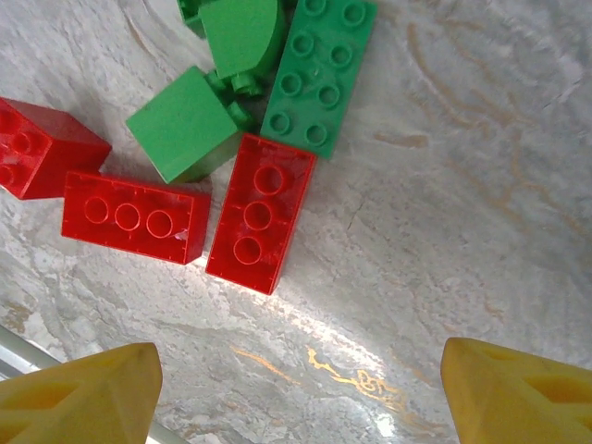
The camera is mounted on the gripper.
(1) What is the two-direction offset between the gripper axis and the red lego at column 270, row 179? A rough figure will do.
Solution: left 1 centimeter, then up 2 centimeters
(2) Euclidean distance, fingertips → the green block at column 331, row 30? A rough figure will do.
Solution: 12 centimeters
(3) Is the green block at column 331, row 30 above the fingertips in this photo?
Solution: yes
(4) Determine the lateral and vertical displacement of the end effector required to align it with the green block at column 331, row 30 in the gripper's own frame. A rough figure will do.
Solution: right 1 centimeter, up 8 centimeters
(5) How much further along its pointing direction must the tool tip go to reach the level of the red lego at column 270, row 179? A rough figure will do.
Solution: 8 centimeters
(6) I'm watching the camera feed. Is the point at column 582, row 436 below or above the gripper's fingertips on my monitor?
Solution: below
